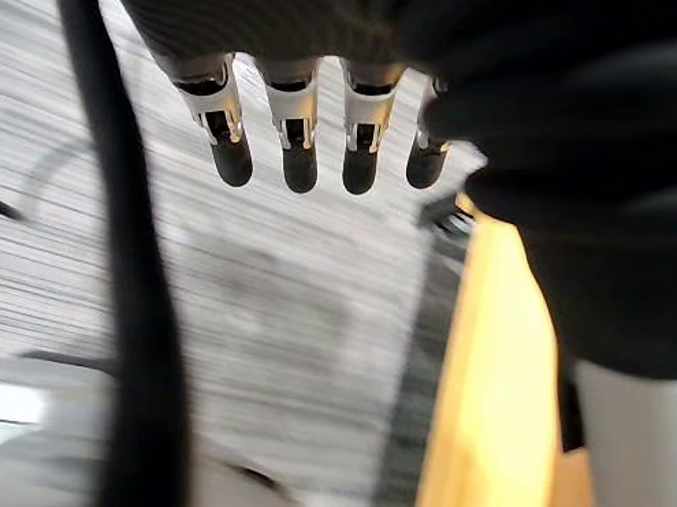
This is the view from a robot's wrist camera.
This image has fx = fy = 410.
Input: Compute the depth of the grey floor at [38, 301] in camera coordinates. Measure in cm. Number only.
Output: 51.0
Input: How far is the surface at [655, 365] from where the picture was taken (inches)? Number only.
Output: 2.7
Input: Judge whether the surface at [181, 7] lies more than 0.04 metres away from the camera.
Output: Yes
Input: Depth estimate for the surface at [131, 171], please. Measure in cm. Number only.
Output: 9.5
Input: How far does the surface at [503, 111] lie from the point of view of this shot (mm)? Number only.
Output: 65
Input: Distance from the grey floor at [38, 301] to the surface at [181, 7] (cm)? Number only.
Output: 56.4
